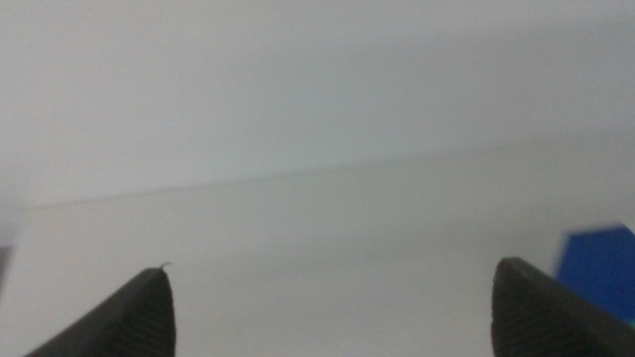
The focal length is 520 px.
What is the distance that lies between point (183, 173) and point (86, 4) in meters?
0.229

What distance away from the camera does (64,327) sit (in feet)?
1.677

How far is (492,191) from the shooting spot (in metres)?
0.648

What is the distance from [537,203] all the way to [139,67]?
0.485 metres

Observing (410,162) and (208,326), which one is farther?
(410,162)

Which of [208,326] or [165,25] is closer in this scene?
[208,326]

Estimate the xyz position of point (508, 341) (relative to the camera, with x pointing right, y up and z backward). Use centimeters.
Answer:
(4.0, -3.4, -11.1)

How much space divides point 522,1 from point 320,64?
25.2 centimetres

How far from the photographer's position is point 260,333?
1.630 feet

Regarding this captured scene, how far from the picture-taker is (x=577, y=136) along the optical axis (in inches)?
28.69

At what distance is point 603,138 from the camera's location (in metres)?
0.724

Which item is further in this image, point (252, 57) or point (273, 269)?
point (252, 57)

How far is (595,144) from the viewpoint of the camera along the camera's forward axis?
2.337 ft

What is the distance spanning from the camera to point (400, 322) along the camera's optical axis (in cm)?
50.0

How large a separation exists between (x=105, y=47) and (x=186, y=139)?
139mm

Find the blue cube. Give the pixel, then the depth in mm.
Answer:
(610,272), 362 mm

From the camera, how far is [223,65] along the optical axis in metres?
0.594

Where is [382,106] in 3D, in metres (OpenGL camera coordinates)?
(0.083, 0.092, -0.671)
